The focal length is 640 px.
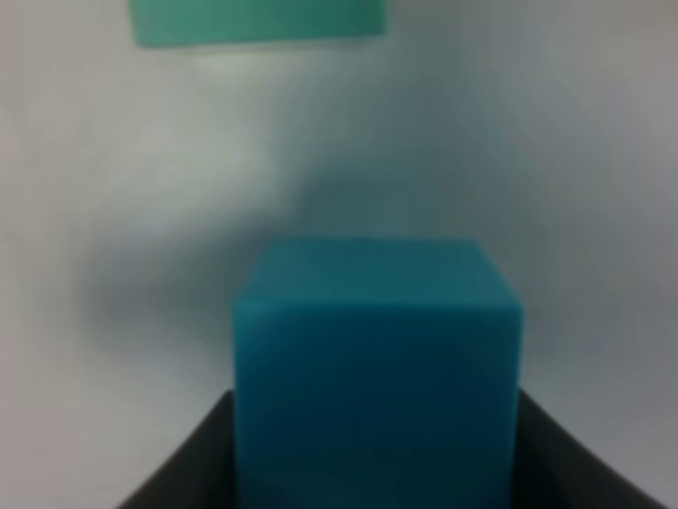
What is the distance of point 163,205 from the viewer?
0.452 feet

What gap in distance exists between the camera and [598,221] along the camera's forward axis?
13.9 centimetres

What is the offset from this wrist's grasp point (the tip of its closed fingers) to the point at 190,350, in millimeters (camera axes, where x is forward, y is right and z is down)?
(25, -36, -9)

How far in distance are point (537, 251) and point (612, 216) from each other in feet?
0.056

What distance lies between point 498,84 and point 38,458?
0.132 meters

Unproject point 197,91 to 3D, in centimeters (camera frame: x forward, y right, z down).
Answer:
(13.3, -2.9, -3.3)

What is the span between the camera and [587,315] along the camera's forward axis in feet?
0.474

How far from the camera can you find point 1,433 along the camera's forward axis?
14.6 cm

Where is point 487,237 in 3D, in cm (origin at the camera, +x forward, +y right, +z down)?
(14.1, 3.2, -0.4)

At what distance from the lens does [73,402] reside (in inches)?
5.73

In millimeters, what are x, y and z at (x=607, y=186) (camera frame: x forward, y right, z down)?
(137, 56, -15)

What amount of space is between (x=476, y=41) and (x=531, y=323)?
6.2 cm

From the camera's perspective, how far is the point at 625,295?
14.3 cm

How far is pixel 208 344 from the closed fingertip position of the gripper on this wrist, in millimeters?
42

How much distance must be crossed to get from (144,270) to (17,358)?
0.034 m

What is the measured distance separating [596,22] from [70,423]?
0.463ft

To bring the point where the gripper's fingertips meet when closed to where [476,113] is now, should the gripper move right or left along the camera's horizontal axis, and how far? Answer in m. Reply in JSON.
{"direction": "right", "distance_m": 0.026}

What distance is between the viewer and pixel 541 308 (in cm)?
14.5

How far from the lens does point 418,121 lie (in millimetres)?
136

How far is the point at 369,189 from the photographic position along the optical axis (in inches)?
5.45
